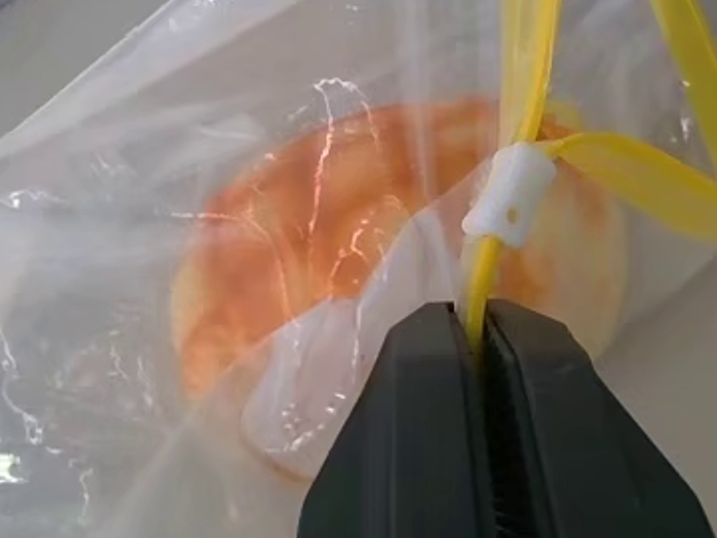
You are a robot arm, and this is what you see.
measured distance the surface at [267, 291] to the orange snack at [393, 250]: 2.4 centimetres
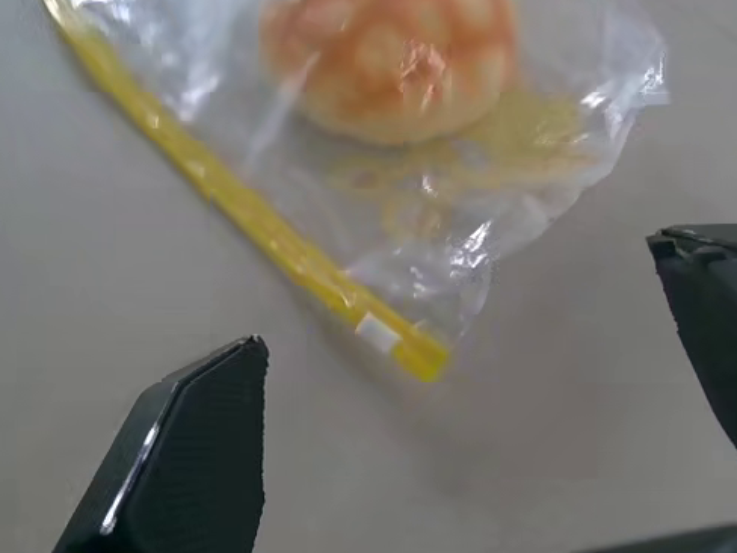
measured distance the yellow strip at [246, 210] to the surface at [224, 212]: 0.7 centimetres
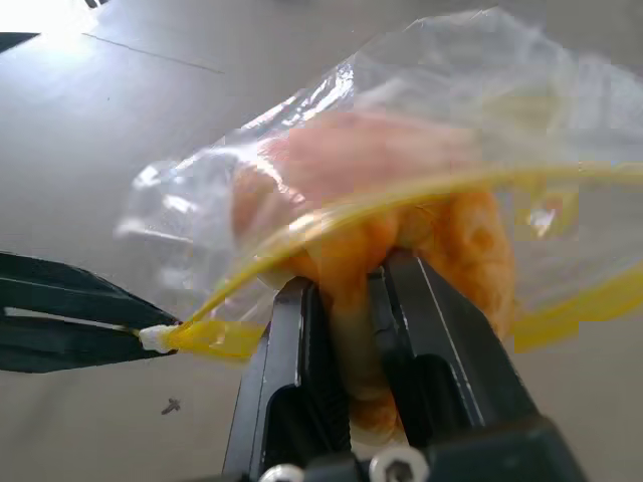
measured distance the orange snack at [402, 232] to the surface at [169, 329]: 7.0 centimetres
